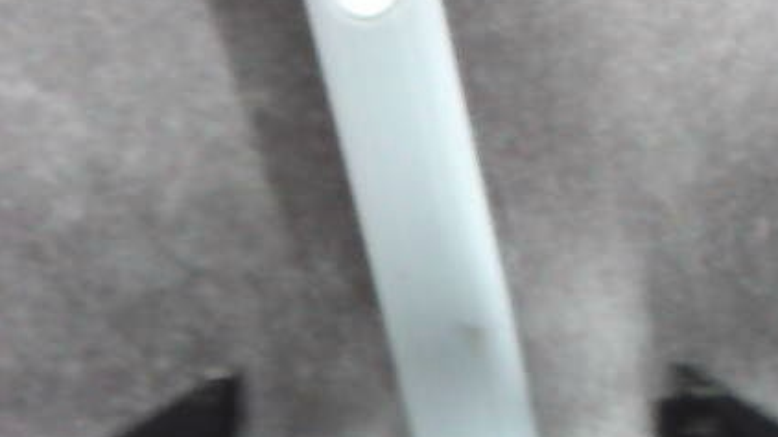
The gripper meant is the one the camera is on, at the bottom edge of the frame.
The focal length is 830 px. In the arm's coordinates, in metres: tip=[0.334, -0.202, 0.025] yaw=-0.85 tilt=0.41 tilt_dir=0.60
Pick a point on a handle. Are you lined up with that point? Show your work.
Handle: at (413, 227)
Spot straight below the gripper: (460, 425)
Error right in the image ≈ -0.007 m
Error up in the image ≈ 0.030 m
Image right, in the arm's axes = (cos(yaw), sin(yaw)) = (cos(-0.85), sin(-0.85)) = (0.660, -0.751)
Image up, in the arm's axes = (-sin(yaw), cos(yaw)) = (0.751, 0.660)
Move = error right * image right + error up * image up = -0.007 * (0.660, -0.751) + 0.030 * (0.751, 0.660) = (0.018, 0.025) m
Target = tip + move = (0.334, -0.202) + (0.018, 0.025) = (0.352, -0.177) m
Distance to move = sqrt(0.018^2 + 0.025^2) = 0.031 m
Lined up (within 0.02 m)? 0.031 >= 0.02, so no
